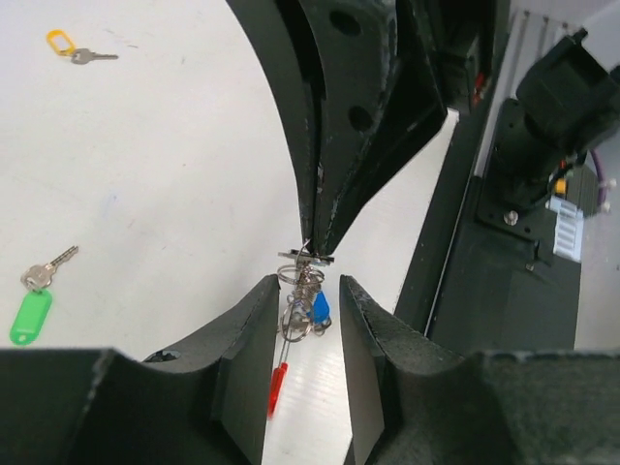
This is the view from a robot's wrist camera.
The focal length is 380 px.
Report fingertip-to-thin silver key at pixel x=37, y=278 range. A rough figure will do.
approximately 12 inches
The green-tagged key at pixel x=29, y=322 sideways from the fingers: how far? A rough figure will do.
left: 9 inches
Depth reading at the green-tagged key at pixel x=29, y=322? A rough figure will do.
approximately 13 inches
